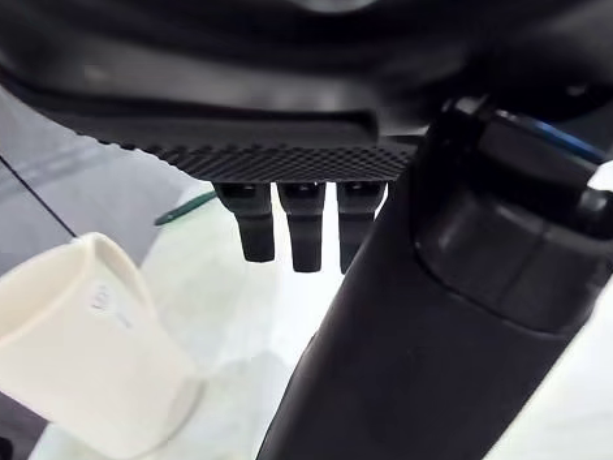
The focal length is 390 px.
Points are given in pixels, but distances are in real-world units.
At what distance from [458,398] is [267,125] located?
53 mm

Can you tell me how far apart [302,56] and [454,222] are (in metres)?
0.029

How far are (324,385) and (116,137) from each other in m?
0.054

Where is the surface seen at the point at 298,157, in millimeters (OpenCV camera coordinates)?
(-1, -16, 88)

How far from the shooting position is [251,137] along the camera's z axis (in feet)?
0.222

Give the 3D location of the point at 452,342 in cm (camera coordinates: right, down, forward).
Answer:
(2.2, 1.7, 5.7)

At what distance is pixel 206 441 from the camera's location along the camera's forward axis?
0.885 ft

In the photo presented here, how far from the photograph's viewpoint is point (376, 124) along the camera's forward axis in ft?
0.202

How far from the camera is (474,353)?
5.6 cm

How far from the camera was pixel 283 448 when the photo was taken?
0.080m

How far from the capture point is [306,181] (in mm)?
107

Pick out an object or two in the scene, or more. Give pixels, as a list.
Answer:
- cup (69, 344)

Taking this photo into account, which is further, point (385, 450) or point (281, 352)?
point (281, 352)

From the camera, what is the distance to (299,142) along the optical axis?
2.68 inches

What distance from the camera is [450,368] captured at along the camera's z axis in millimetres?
58

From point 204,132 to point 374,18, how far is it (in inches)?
1.28

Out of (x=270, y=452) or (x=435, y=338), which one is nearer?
(x=435, y=338)

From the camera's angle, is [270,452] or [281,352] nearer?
[270,452]
